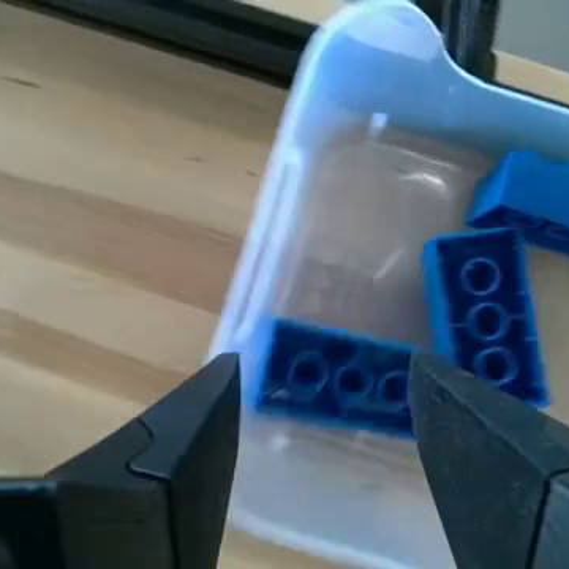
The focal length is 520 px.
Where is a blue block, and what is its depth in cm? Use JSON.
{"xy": [473, 261], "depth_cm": 18.0}
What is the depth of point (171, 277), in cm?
20.9
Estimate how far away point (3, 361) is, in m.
0.21
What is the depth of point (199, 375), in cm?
9.3
